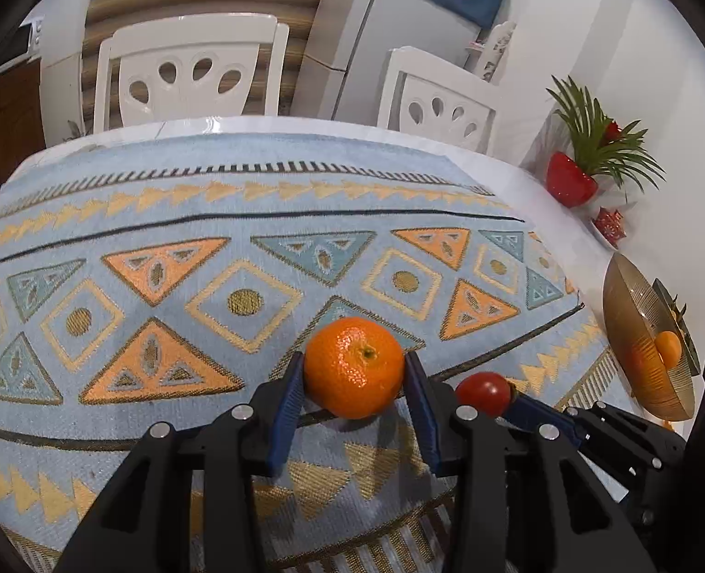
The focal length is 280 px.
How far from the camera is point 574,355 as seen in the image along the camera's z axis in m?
0.193

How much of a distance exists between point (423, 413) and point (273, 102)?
0.558 metres

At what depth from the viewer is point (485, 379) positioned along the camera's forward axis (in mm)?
120

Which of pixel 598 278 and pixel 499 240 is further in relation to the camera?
pixel 598 278

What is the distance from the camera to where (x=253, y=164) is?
226 millimetres

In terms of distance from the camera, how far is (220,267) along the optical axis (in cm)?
14.8

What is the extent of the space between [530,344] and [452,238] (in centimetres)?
11.0

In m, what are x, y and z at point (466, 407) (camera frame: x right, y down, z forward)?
(0.035, 0.037, 0.078)

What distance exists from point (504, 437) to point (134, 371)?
0.488 ft

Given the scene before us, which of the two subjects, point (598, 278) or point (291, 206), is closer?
point (291, 206)

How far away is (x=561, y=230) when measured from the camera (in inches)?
16.68

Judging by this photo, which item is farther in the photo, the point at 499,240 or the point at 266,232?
the point at 499,240

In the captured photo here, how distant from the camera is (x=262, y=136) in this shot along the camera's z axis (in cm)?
28.8

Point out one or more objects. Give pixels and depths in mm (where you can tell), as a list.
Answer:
- gold bowl (630, 307)
- patterned cloth (169, 242): 146 mm
- orange (353, 367): 102 mm

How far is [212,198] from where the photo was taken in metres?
0.177

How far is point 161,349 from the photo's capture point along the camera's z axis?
0.364 feet

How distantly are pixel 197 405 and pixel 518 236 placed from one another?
32.9 cm

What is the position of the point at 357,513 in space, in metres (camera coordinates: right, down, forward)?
(0.002, 0.096, 0.092)
